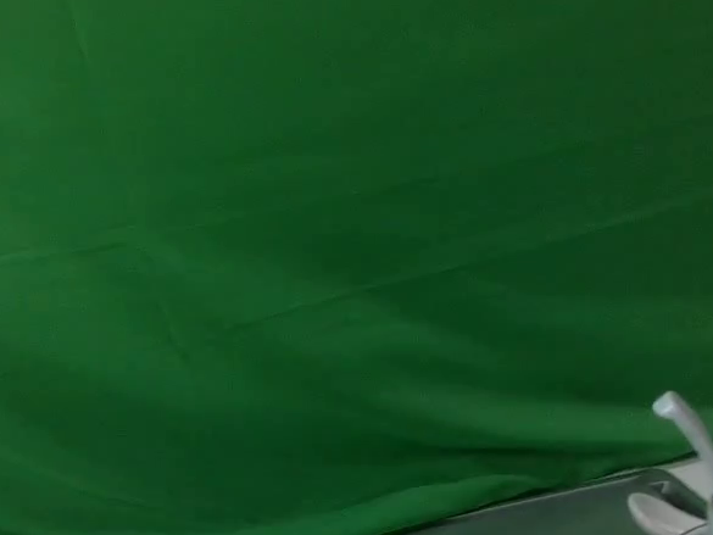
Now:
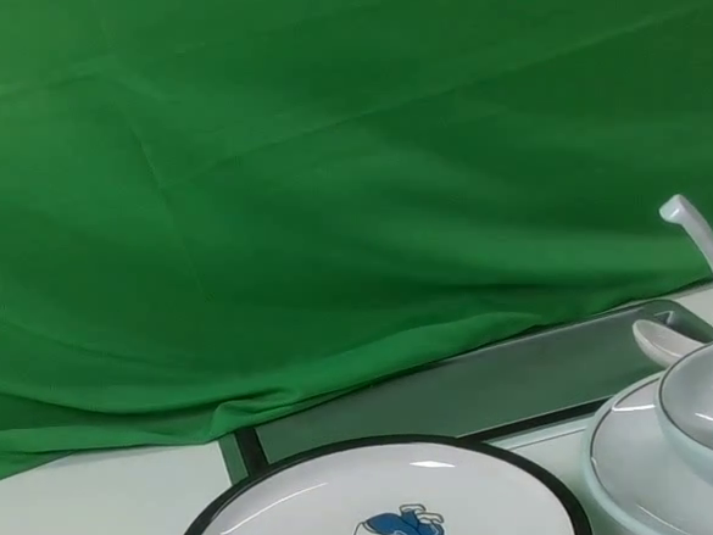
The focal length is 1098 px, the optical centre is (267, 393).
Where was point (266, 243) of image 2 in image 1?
[279, 401]
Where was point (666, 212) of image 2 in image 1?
[658, 408]
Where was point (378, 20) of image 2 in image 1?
[392, 201]
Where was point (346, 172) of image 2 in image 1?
[358, 338]
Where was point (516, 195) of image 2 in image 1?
[518, 365]
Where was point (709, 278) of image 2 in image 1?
[701, 460]
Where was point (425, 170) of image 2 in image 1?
[433, 338]
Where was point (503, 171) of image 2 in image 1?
[506, 342]
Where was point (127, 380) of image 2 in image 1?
[138, 528]
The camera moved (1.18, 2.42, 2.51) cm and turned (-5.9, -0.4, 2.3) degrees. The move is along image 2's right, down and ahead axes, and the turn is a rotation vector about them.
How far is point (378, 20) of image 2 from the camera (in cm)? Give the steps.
Match in image 1: (392, 201)
Lens distortion: small
With the camera's turn undone = (392, 201) rotated by (5.9, 0.4, -2.3) degrees = (393, 77)
Disparity in y = 77 - 20 = 57 px
Pixels from centre = 77 - 393 = -316 px
Depth = (focal length × move down - pixels from centre × move ahead) / disparity = (1098 × 2.42 - (-316) × 2.51) / 57 = (2657.16 - (-793.16)) / 57 = 3450.32 / 57 = 60.5 cm
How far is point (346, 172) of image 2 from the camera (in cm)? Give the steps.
Match in image 1: (358, 338)
Lens distortion: small
With the camera's turn undone = (358, 338) rotated by (5.9, 0.4, -2.3) degrees = (362, 220)
Disparity in y = 220 - 172 = 48 px
Pixels from centre = 220 - 393 = -173 px
Depth = (focal length × move down - pixels from centre × move ahead) / disparity = (1098 × 2.42 - (-173) × 2.51) / 48 = (2657.16 - (-434.23)) / 48 = 3091.39 / 48 = 64.4 cm
